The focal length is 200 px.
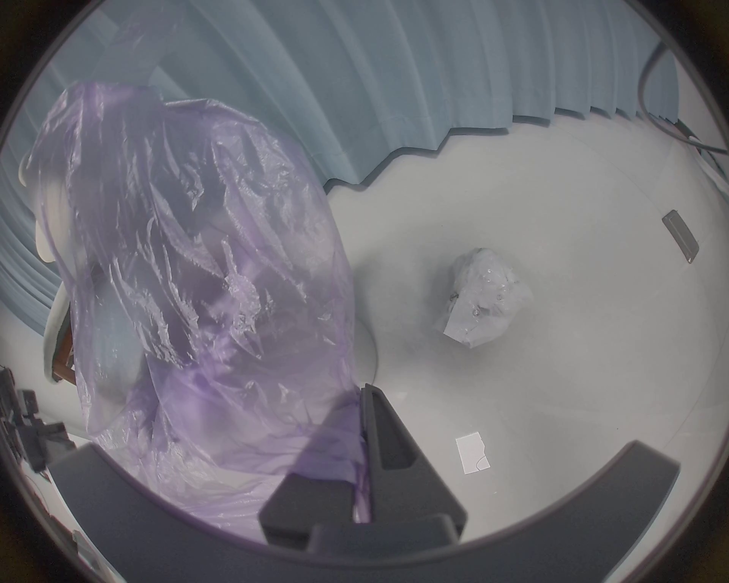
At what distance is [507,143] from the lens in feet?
1.17

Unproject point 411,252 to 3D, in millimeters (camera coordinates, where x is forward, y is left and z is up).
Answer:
(341, -85, 71)

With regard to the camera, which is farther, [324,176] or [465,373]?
[324,176]

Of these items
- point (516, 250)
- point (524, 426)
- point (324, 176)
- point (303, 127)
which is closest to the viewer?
point (524, 426)

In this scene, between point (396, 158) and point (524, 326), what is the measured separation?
50.4 centimetres

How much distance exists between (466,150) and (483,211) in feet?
0.76

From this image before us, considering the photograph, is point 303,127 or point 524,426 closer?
point 524,426

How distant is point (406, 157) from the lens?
464 mm

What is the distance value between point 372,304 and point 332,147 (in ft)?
1.19

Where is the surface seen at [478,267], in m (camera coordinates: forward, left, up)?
(0.216, -0.139, 0.031)

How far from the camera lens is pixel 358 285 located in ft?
1.15

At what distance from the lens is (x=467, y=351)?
0.24 metres

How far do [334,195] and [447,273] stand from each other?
0.38 metres

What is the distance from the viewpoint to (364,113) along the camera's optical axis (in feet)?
1.15

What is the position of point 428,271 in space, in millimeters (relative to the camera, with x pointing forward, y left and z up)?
(313, -106, 34)

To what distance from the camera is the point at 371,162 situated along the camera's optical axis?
431 mm

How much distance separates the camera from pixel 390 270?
1.120 feet

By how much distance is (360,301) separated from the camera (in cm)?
33.7

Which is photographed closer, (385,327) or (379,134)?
(385,327)

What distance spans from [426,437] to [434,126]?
0.61 m

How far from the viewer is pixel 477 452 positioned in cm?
18.3

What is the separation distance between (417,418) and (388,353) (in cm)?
10.1

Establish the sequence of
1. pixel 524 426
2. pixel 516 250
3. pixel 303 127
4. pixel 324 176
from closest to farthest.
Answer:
pixel 524 426, pixel 516 250, pixel 303 127, pixel 324 176
